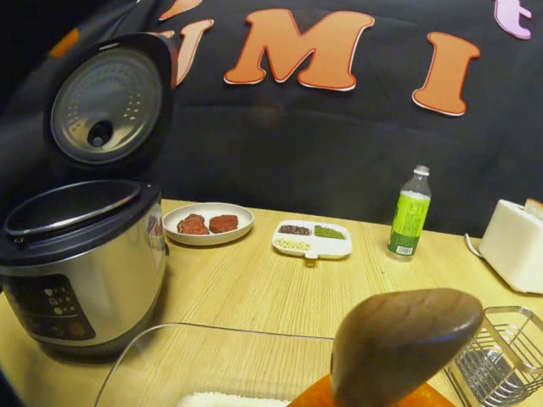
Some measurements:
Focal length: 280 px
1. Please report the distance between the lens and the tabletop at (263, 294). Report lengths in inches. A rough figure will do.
The distance from the camera to the tabletop at (263, 294) is 15 in.
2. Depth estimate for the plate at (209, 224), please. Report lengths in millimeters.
Looking through the camera, the plate at (209, 224) is about 599 mm away.
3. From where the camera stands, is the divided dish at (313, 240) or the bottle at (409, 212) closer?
Measured from the camera, the closer of the divided dish at (313, 240) and the bottle at (409, 212) is the bottle.
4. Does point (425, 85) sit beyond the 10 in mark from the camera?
yes
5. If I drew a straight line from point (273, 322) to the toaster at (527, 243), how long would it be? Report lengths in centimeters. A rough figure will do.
The 3D distance between point (273, 322) and the toaster at (527, 243) comes to 48 cm.
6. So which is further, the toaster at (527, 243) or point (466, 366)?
For the toaster at (527, 243) versus point (466, 366), the deeper object is the toaster at (527, 243).
